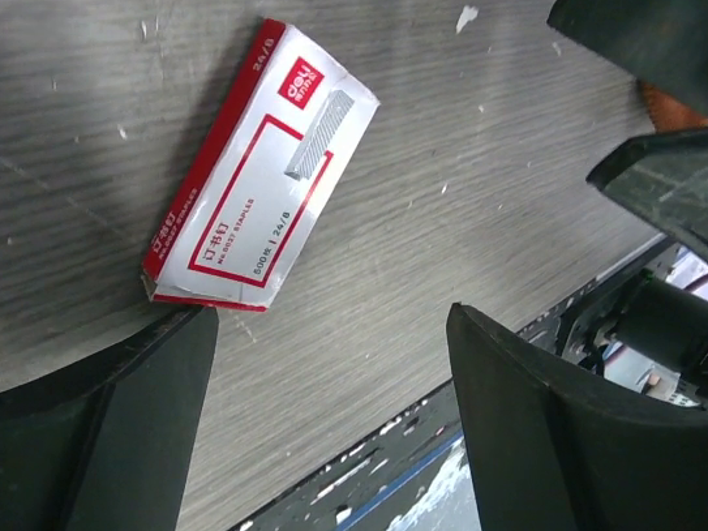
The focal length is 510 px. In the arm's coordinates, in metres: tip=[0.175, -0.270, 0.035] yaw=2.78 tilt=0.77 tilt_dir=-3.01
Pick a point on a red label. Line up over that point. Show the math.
Red label: at (300, 85)
Spot straight below the gripper: (281, 273)
Gap right in the image ~ -0.001 m
Gap up in the image ~ 0.062 m
Image right, in the arm's axes = (cos(yaw), sin(yaw)) = (cos(2.78), sin(2.78)) = (-0.935, 0.354)
Image up, in the arm's axes = (-sin(yaw), cos(yaw)) = (-0.354, -0.935)
Move = gap right * image right + gap up * image up = -0.001 * (-0.935, 0.354) + 0.062 * (-0.354, -0.935) = (-0.021, -0.058) m
Goal = tip + move = (0.175, -0.270) + (-0.021, -0.058) = (0.154, -0.328) m
Distance to move = sqrt((-0.021)**2 + (-0.058)**2) = 0.062 m
Lined up already (within 0.02 m)? 0.062 >= 0.02, so no
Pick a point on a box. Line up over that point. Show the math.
Box: at (294, 118)
Spot straight below the gripper: (281, 273)
Gap right in the image ~ -0.002 m
Gap up in the image ~ 0.055 m
Image right, in the arm's axes = (cos(yaw), sin(yaw)) = (cos(2.78), sin(2.78)) = (-0.935, 0.354)
Image up, in the arm's axes = (-sin(yaw), cos(yaw)) = (-0.354, -0.935)
Move = gap right * image right + gap up * image up = -0.002 * (-0.935, 0.354) + 0.055 * (-0.354, -0.935) = (-0.018, -0.052) m
Goal = tip + move = (0.175, -0.270) + (-0.018, -0.052) = (0.157, -0.322) m
Distance to move = sqrt((-0.018)**2 + (-0.052)**2) = 0.055 m
Lined up already (within 0.02 m)? 0.055 >= 0.02, so no
